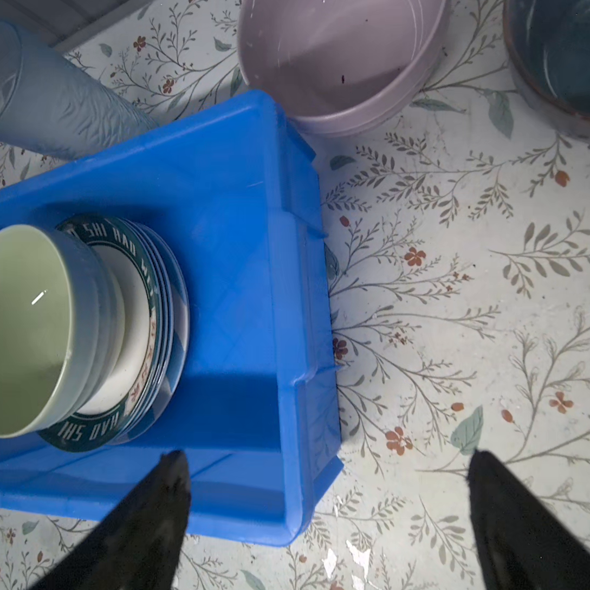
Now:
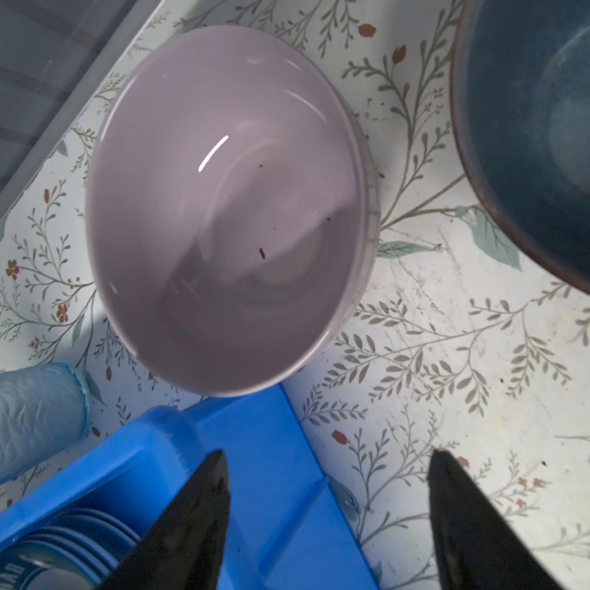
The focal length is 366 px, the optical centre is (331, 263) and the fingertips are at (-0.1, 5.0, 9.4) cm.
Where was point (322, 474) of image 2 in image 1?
[322, 240]
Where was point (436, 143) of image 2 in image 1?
[490, 43]
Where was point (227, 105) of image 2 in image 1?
out of view
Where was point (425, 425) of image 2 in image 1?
[407, 225]
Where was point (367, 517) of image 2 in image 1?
[341, 278]
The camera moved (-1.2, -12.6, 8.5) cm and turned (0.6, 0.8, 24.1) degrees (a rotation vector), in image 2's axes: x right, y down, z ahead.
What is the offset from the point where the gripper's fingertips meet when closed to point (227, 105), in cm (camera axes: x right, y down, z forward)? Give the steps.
Match in image 1: out of view, so can't triangulate
Depth by eye ≈ 20.7 cm
Right of the camera ≈ -5.9 cm
Down from the camera ≈ -8.4 cm
From the fingertips = (right, down, depth) - fingertips = (-5.9, -8.4, 20.7) - (-0.1, 5.0, 9.4) = (-5.8, -13.4, 11.3) cm
If I closed now, would that point be between the fingertips? no
